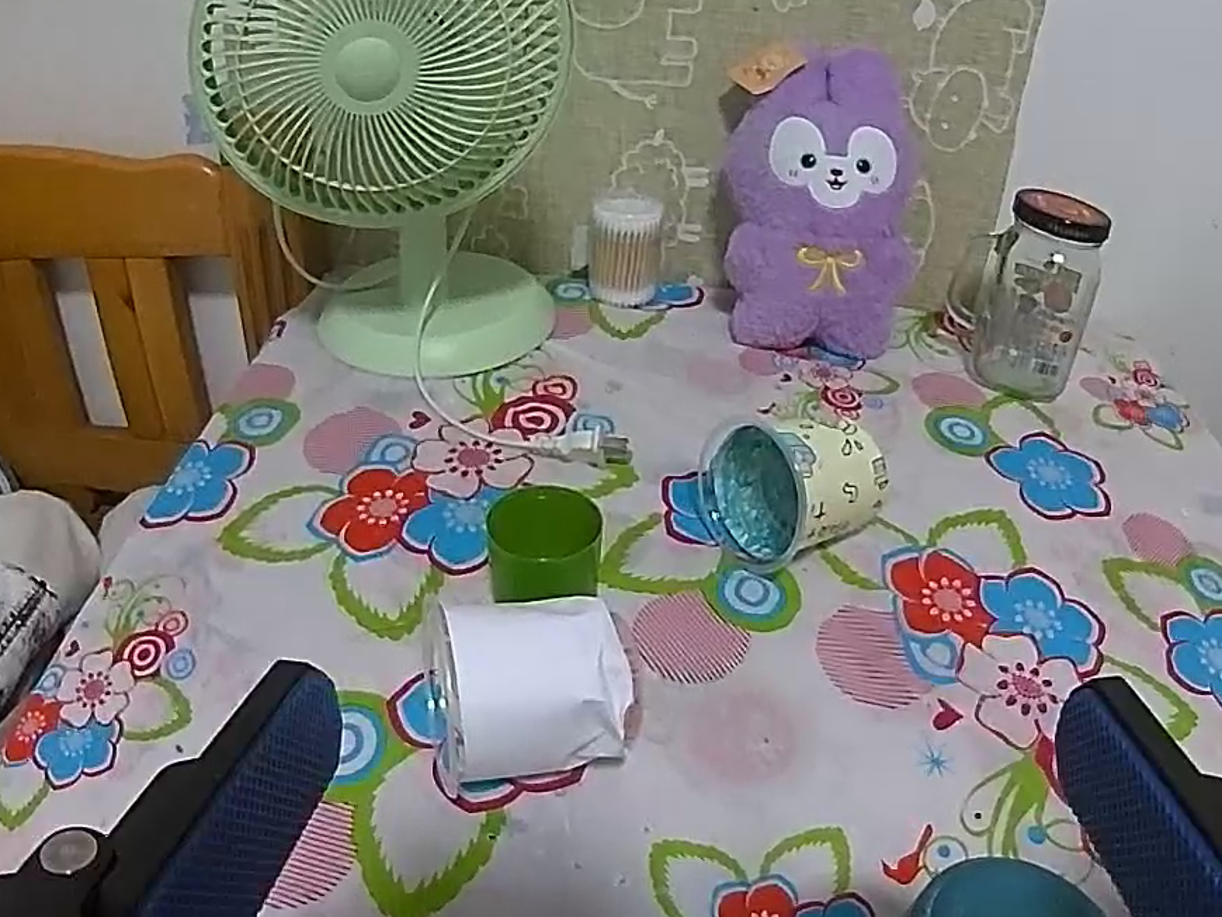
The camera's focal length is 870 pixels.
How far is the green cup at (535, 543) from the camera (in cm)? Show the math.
Actual span: about 5.2 cm
Endpoints: (488, 546), (601, 540)
Apparent span = sqrt((601 - 488)^2 + (546 - 540)^2) = 113 px
Depth = focal length * actual span / apparent span = 870 * 5.2 / 113 = 40.0 cm
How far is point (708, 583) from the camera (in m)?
0.419
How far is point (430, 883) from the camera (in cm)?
26.9
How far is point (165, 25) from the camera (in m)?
0.556
